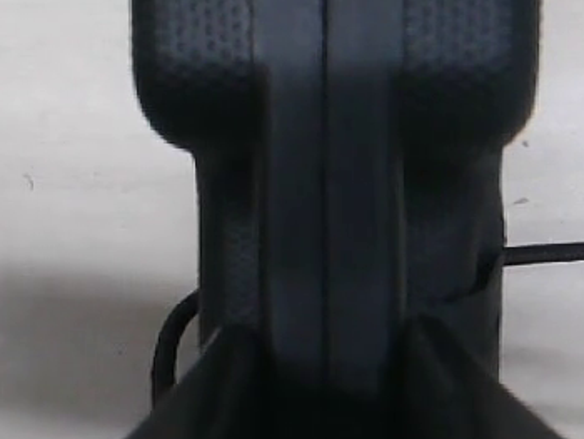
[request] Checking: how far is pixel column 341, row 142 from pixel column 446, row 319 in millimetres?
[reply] 39 mm
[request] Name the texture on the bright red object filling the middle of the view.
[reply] It's black, not red, with a dimpled texture.
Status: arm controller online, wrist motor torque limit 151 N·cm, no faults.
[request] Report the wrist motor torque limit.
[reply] 151 N·cm
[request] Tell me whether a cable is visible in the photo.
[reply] Yes, a thin cable can be seen.
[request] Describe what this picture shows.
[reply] A dark plastic object with textured sides and a central seam fills the middle of a close-up view, with a thin dark cord on either side over a pale surface.
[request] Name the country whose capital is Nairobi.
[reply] Nairobi is the capital of Kenya.
